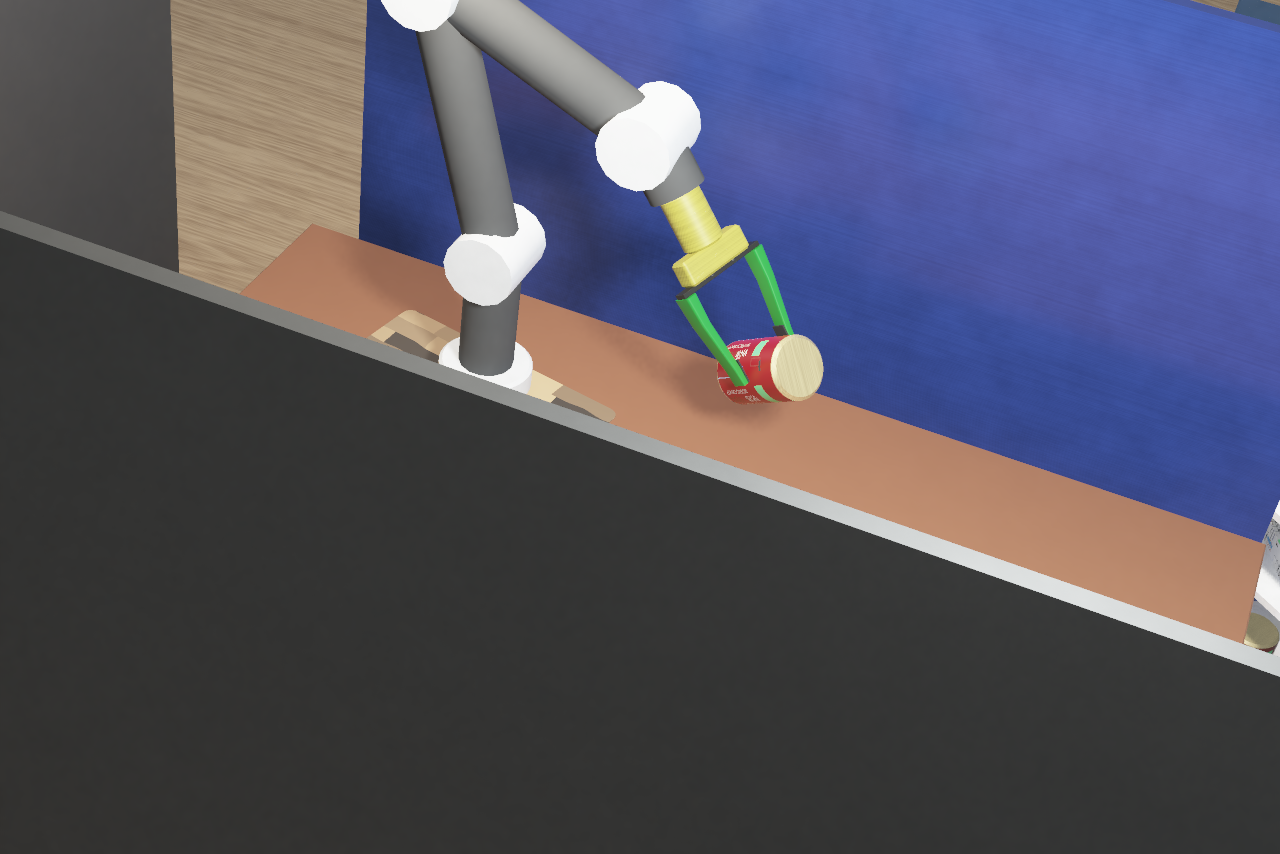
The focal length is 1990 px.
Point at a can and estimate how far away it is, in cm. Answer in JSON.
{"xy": [774, 370], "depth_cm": 219.6}
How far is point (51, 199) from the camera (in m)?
2.444
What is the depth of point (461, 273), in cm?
229.3
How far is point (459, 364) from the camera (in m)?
2.402
